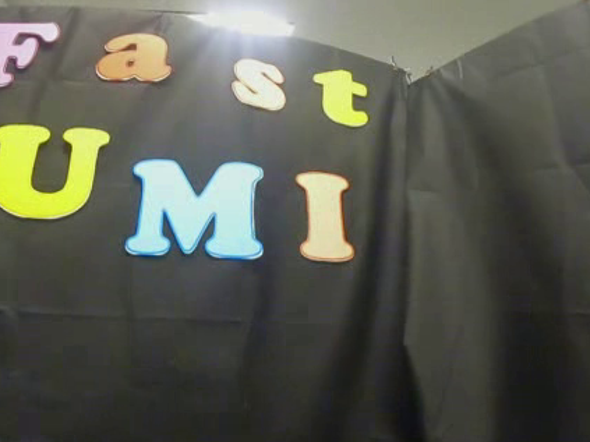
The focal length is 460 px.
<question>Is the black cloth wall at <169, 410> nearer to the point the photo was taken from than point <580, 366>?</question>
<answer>no</answer>
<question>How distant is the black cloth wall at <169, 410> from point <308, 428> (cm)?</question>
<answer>39 centimetres</answer>
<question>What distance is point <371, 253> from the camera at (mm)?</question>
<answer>1341 millimetres</answer>
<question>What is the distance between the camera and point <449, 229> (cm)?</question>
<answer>127 centimetres</answer>
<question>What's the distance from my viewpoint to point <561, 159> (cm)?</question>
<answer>100 centimetres</answer>
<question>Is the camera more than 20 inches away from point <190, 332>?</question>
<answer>yes</answer>
